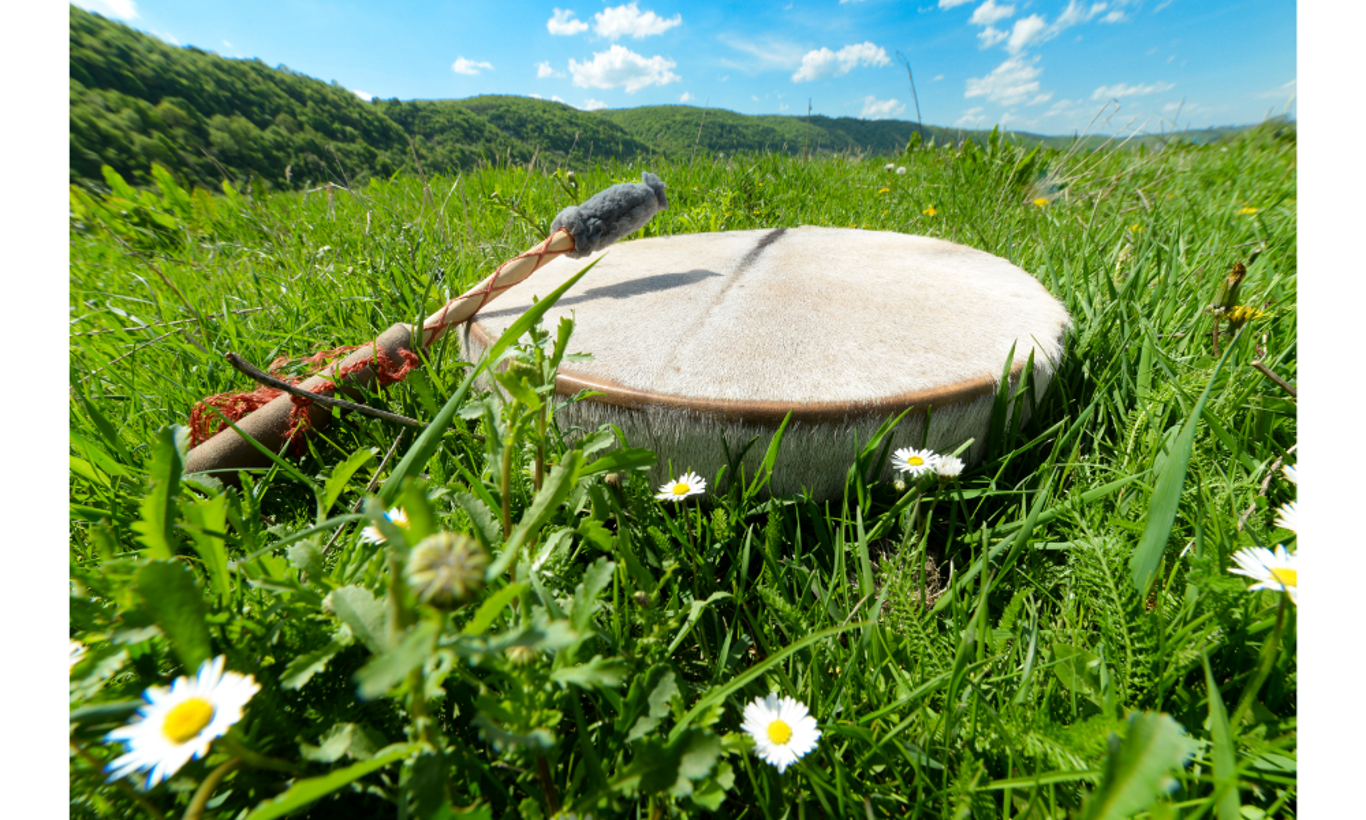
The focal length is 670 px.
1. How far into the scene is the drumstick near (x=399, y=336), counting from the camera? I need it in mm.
423 millimetres
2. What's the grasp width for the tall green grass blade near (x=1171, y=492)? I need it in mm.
10 millimetres
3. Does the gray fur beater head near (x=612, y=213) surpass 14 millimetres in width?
yes
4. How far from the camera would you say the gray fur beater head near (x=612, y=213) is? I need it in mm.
444 millimetres
